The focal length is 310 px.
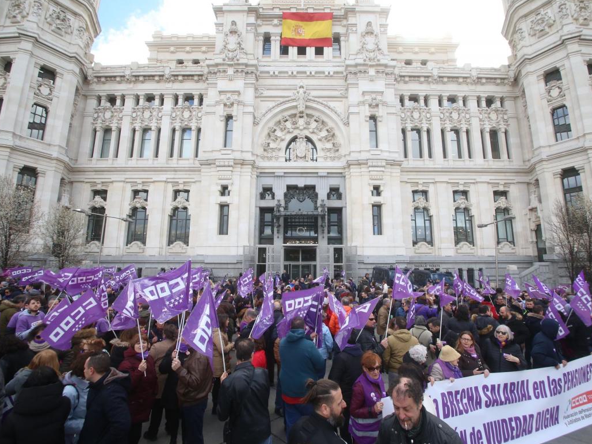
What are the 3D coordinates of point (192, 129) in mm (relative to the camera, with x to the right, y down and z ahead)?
(-11010, -9880, 33375)

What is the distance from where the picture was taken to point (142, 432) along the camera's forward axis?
21.4 ft

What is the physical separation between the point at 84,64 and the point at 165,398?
38325 mm

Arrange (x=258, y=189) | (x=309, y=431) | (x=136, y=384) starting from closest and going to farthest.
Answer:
(x=309, y=431), (x=136, y=384), (x=258, y=189)

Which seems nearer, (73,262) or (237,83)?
(73,262)

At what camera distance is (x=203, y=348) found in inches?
197

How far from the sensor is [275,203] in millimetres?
30178

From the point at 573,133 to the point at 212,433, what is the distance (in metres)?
35.0

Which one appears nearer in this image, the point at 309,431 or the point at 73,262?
the point at 309,431

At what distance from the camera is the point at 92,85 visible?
34.5m

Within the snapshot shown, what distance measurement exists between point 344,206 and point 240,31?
21228 millimetres

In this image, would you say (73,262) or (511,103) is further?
(511,103)

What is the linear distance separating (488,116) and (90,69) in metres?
43.3

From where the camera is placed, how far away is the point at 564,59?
26854 mm

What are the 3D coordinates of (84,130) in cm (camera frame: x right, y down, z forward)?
(-2233, -973, 3360)

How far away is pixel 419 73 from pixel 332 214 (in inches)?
720

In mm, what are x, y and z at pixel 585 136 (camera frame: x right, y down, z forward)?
(24653, -7295, 24946)

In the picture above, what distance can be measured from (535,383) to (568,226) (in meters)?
23.0

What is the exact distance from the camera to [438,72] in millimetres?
32583

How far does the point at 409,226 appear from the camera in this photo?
30649 millimetres

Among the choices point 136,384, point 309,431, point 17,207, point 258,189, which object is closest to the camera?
point 309,431

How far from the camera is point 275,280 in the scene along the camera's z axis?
21.4m

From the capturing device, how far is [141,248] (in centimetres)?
3094
